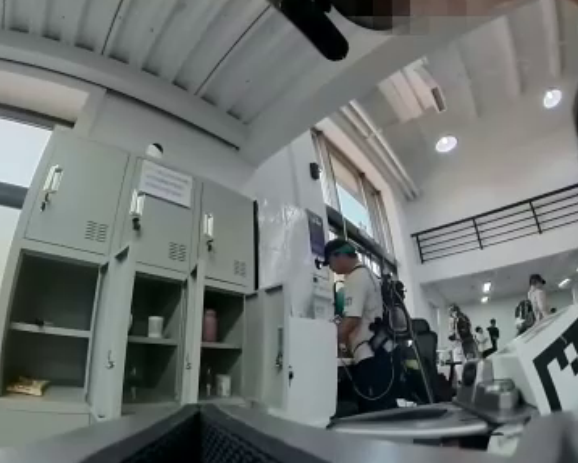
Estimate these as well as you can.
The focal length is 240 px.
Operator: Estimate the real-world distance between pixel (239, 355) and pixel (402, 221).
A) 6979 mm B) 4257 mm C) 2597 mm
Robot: A
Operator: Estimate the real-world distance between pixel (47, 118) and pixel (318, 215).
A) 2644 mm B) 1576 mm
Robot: A
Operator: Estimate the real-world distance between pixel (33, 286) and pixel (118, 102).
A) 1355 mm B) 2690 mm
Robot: A
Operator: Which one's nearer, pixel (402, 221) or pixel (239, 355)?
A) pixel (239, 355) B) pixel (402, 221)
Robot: A
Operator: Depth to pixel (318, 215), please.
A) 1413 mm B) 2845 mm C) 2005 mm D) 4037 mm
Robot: B
